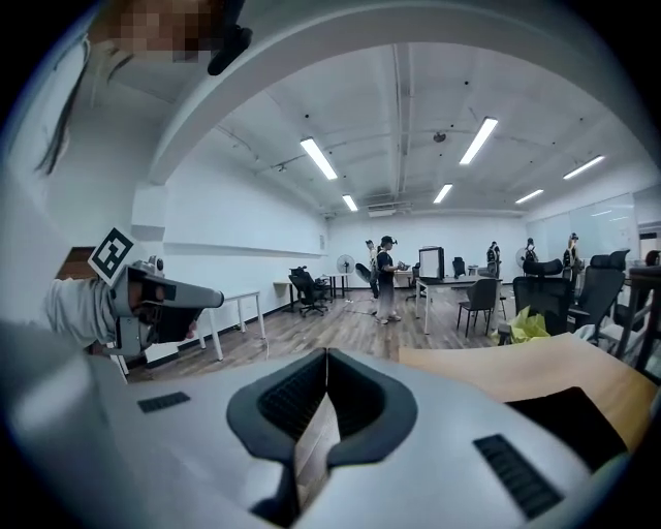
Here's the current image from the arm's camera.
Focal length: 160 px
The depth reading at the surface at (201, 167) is 1.75 meters.
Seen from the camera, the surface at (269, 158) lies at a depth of 2.53 meters.
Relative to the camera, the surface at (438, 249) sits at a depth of 1.84 meters.
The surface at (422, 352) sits 0.47 meters from the camera.
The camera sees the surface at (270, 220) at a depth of 3.21 meters.
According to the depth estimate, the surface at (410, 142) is 2.43 meters from the camera.
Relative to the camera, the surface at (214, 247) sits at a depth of 2.15 meters.
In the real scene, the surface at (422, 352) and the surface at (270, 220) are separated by 3.49 meters, point to point.
